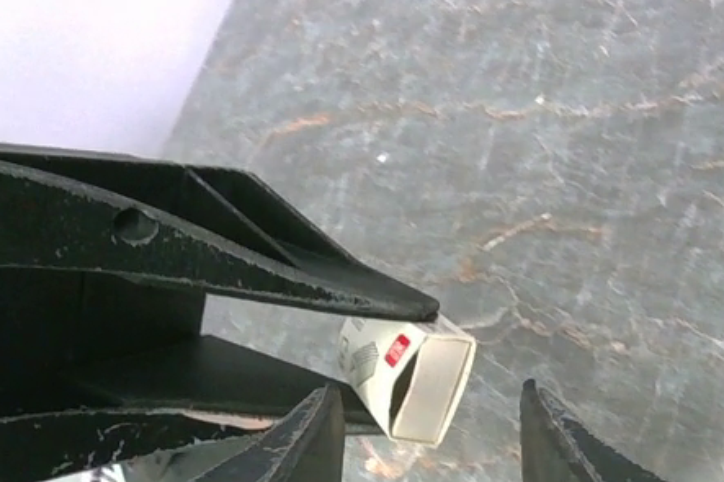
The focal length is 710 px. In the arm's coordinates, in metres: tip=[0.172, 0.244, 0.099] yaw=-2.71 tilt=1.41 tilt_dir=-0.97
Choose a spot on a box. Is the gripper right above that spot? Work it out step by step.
Box: at (404, 360)
Going straight down, the gripper lands at: (652, 475)
Offset right in the picture ~ -0.022 m
Offset up in the picture ~ 0.020 m
Picture right, in the arm's axes = (cos(yaw), sin(yaw)) = (cos(-2.71), sin(-2.71)) = (-0.908, -0.418)
Picture up, in the arm's axes = (-sin(yaw), cos(yaw)) = (0.418, -0.908)
Move = offset right * picture right + offset up * picture up = -0.022 * (-0.908, -0.418) + 0.020 * (0.418, -0.908) = (0.028, -0.009) m
Target = tip + move = (0.172, 0.244) + (0.028, -0.009) = (0.200, 0.235) m
Length of the move = sqrt(0.028**2 + (-0.009)**2) = 0.029 m
Lined up (within 0.02 m)? 0.029 >= 0.02, so no
